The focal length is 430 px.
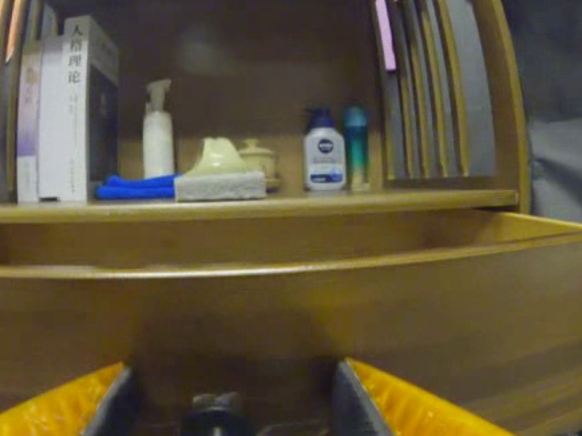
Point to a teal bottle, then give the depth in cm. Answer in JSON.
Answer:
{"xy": [356, 143], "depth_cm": 65.3}

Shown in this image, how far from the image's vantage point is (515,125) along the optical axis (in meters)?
0.344

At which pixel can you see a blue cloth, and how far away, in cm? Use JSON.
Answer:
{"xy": [134, 187], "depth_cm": 49.0}

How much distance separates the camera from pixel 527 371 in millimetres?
173

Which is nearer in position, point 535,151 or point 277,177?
point 277,177

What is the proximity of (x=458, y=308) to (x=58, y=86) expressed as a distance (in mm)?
511

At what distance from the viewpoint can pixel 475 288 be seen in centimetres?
15.9

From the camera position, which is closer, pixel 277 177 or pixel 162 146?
pixel 162 146

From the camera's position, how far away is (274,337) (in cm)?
14.7

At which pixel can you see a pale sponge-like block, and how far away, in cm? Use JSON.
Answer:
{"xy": [221, 186], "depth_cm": 32.7}

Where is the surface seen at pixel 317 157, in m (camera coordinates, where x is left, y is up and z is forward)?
(-0.041, 0.102, 0.632)

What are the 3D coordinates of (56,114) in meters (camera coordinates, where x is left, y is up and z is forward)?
(0.283, 0.145, 0.456)

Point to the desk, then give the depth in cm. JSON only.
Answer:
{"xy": [439, 201], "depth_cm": 33.9}

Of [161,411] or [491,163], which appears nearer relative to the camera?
[161,411]

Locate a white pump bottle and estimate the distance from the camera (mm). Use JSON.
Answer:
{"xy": [158, 134], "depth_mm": 582}

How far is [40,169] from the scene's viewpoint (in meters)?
0.462

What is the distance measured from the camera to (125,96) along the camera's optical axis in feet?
2.022

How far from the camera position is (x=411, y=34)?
1.696 feet

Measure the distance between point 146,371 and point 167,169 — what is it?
1.596ft

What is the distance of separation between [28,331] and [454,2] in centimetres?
119.3

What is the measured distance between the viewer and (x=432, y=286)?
155mm

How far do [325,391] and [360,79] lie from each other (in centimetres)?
62.2
